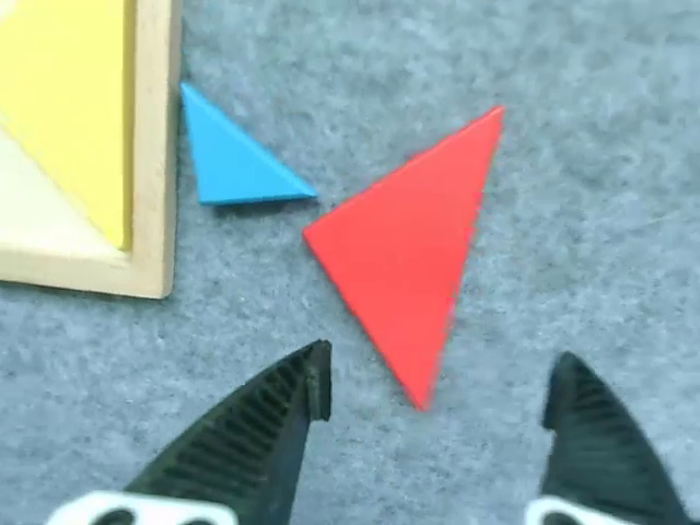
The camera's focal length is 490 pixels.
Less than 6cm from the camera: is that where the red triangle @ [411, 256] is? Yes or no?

No.

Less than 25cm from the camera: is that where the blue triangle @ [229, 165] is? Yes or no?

Yes.

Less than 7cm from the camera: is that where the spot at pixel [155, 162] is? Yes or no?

No.

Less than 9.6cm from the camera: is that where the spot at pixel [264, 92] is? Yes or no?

No.

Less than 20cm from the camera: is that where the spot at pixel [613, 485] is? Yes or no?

Yes.

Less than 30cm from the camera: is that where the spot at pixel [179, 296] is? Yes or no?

Yes.

